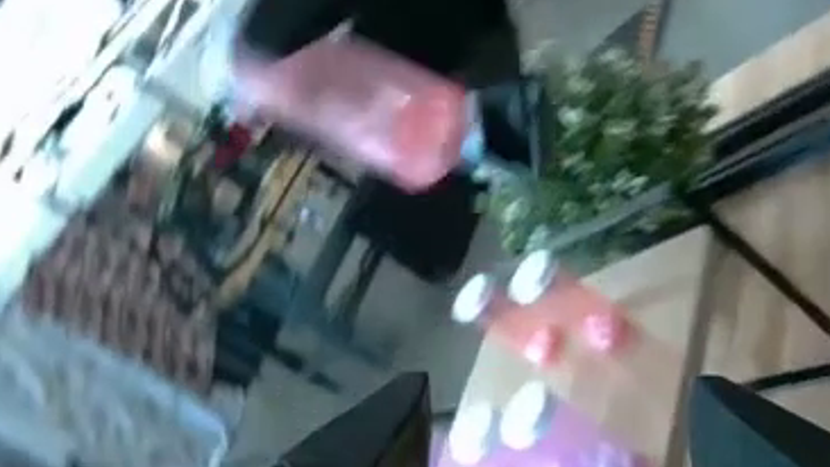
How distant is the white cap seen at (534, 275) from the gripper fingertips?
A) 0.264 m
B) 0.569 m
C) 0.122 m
A) 0.264 m
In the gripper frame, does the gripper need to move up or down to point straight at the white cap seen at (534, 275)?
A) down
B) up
A) down
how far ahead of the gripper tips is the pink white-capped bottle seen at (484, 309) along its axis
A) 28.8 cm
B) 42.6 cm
A) 28.8 cm
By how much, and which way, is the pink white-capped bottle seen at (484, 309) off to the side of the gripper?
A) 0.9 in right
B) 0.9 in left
B) 0.9 in left
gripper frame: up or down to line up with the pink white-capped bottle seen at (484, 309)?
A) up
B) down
B) down
